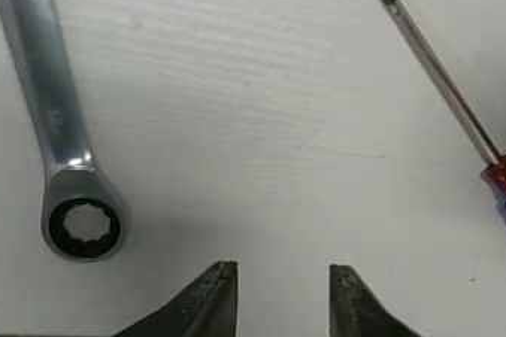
(1) I'd like the distance from the camera to the red-and-blue screwdriver at <502, 176>. A rough figure will do.
Solution: around 260 millimeters
(2) side-to-side offset of the red-and-blue screwdriver at <502, 176> from fingertips
A rough figure will do.
Solution: right by 93 millimeters
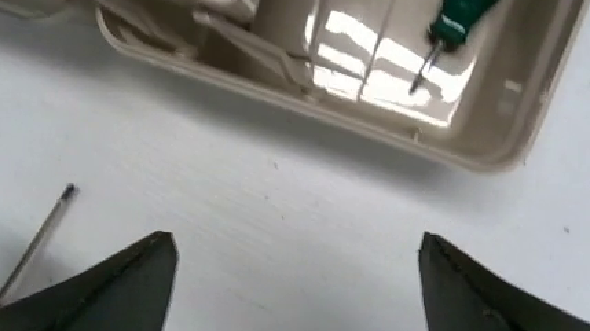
(3) I'd like the distance from the camera to the toolbox at <568, 52>. A rough figure will do.
Solution: around 242 millimeters
(4) side-to-side offset of the toolbox at <568, 52> from fingertips
A rough figure will do.
Solution: right by 118 millimeters
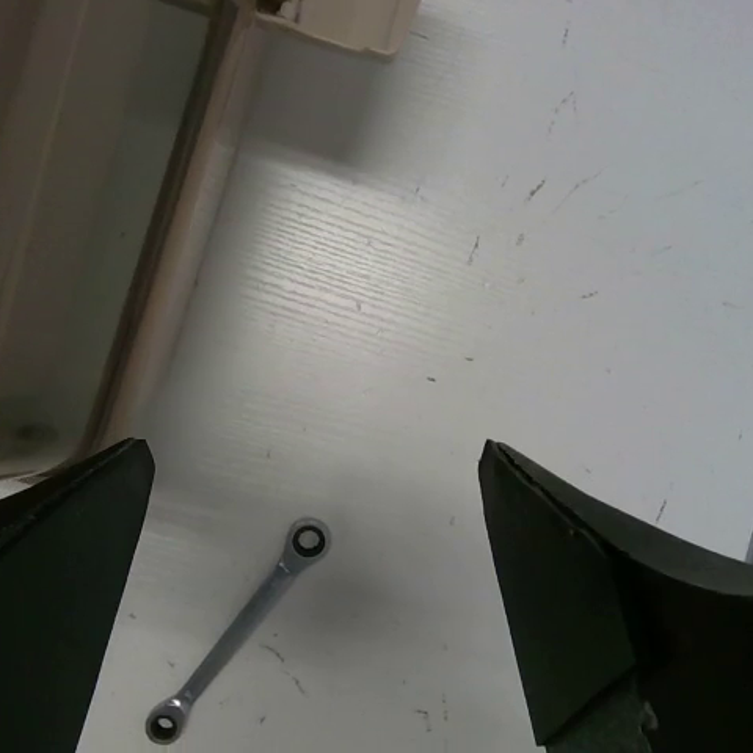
(5) I'd like the distance from the camera to the short silver wrench at <239, 629>. A rough figure will do.
Solution: around 313 millimeters
(6) side-to-side offset of the short silver wrench at <239, 629> from fingertips
A rough figure will do.
Solution: left by 46 millimeters
